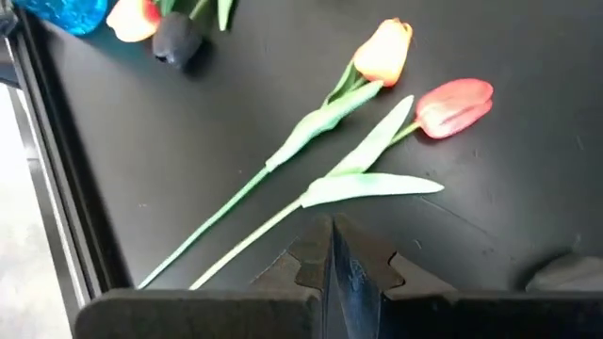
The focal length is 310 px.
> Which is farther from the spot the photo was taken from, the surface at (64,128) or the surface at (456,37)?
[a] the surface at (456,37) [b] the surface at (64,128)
b
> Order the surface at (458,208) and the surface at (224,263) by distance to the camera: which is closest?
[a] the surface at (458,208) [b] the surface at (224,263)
a
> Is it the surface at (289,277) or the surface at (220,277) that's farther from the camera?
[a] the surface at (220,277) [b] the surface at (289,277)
a
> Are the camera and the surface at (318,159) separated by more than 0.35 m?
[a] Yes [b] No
b
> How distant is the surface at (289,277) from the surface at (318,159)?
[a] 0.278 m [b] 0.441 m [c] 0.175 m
c
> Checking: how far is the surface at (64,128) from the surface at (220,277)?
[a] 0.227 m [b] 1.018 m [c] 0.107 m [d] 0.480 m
a
